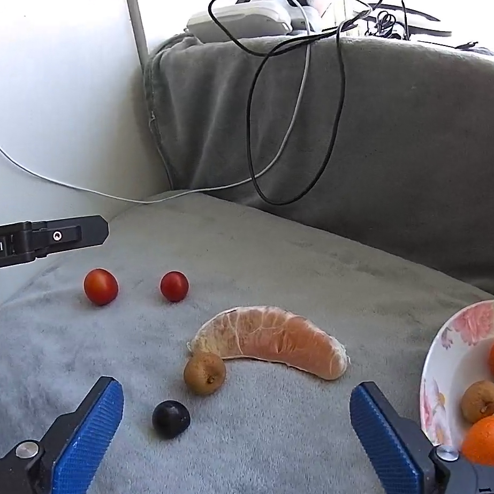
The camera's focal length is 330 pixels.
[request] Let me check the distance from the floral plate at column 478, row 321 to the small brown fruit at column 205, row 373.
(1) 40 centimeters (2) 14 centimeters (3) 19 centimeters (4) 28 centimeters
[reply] (3) 19 centimeters
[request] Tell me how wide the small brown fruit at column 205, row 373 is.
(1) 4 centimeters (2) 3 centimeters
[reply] (2) 3 centimeters
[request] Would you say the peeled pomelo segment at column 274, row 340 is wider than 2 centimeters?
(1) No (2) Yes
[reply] (2) Yes
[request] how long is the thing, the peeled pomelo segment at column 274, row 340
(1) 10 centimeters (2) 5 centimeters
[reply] (1) 10 centimeters
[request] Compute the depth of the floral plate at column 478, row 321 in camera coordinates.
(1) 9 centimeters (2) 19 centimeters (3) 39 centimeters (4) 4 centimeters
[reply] (2) 19 centimeters
